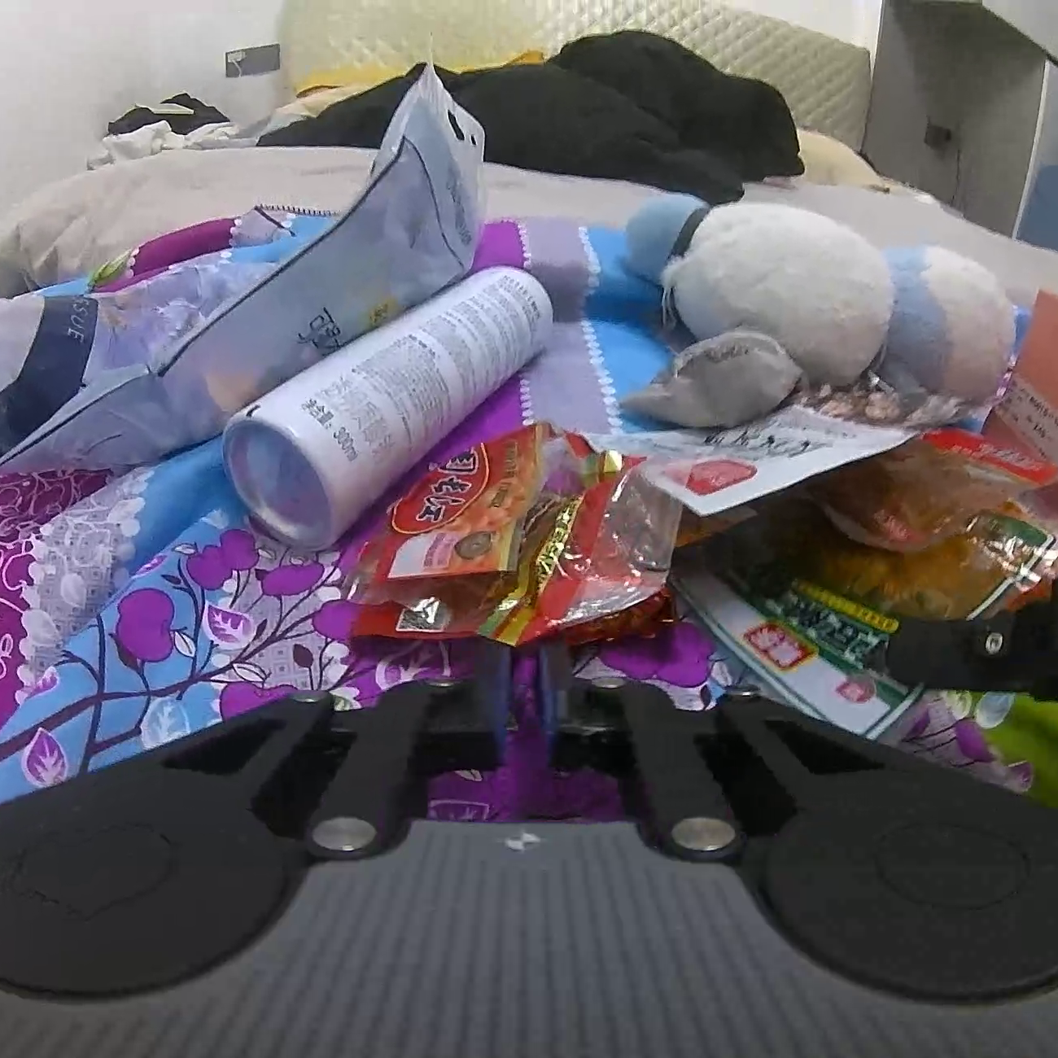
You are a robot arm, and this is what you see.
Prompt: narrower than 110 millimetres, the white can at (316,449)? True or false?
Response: true

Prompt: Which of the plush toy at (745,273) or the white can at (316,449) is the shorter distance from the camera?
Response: the white can

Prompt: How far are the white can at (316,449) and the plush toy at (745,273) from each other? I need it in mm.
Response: roughly 240 millimetres

